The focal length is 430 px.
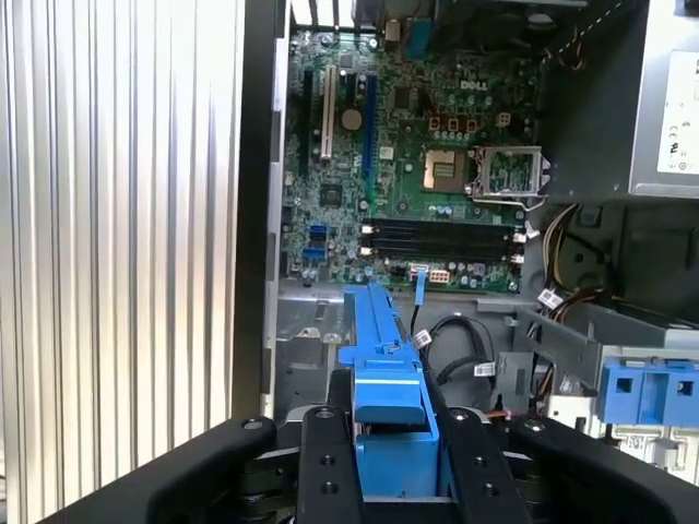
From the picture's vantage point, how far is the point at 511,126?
421 millimetres

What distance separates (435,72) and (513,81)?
0.077 metres

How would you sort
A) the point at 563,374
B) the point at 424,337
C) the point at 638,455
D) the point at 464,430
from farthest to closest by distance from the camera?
the point at 424,337 → the point at 563,374 → the point at 638,455 → the point at 464,430

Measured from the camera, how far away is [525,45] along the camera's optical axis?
13.70 inches

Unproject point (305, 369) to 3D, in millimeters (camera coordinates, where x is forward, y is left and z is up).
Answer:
(460, 48, -109)

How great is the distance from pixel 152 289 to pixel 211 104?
0.657 ft

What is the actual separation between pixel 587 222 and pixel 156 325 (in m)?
0.464

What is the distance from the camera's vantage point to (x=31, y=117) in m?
0.434

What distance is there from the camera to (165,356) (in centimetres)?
45.8

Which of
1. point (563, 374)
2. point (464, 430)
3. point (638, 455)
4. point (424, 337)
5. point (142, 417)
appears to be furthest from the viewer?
point (142, 417)

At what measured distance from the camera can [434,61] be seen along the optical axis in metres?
0.415

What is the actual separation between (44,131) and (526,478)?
0.519 m

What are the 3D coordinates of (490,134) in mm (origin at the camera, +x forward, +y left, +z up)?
(422, -138, 130)

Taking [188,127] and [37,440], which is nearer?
[188,127]

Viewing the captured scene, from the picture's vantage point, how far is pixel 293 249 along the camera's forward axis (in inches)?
17.06

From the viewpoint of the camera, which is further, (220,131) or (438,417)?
(220,131)

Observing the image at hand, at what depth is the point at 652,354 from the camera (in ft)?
0.958

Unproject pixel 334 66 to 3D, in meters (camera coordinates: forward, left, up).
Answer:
(0.412, 0.015, 0.193)

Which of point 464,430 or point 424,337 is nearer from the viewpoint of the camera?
point 464,430

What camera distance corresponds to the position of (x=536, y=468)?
0.360 feet

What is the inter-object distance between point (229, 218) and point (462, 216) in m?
0.237

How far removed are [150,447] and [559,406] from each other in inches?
16.22

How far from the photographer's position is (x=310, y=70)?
0.416 meters
